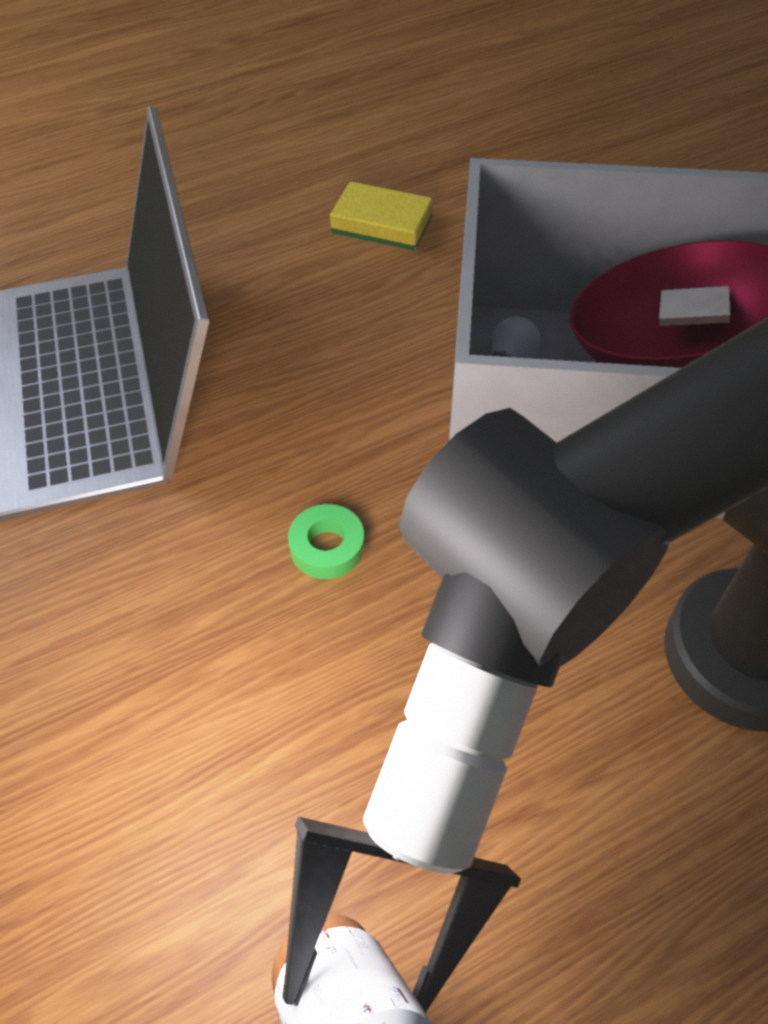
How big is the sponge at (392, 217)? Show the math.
Physical size ≈ 10.6 cm
Edge pixels: (335, 206), (427, 225)
Size in pixels = √((427 - 335)² + (225 - 206)²) = 94 px
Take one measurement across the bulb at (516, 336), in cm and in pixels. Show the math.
Physical size ≈ 4.5 cm
Edge pixels: (492, 335), (539, 338)
Size in pixels = √((539 - 492)² + (338 - 335)²) = 47 px
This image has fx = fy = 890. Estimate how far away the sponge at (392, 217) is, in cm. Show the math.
Distance = focal length × physical size / size in pixels = 890 × 10.6 / 94 = 100.4 cm
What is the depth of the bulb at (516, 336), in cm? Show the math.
Distance = focal length × physical size / size in pixels = 890 × 4.5 / 47 = 85.2 cm
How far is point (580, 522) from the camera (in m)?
0.429
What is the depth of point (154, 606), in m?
0.741
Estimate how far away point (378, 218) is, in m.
0.993
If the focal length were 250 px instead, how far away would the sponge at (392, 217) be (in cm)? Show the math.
Distance = focal length × physical size / size in pixels = 250 × 10.6 / 94 = 28.2 cm
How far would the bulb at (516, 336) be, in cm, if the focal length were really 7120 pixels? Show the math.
Distance = focal length × physical size / size in pixels = 7120 × 4.5 / 47 = 681.7 cm
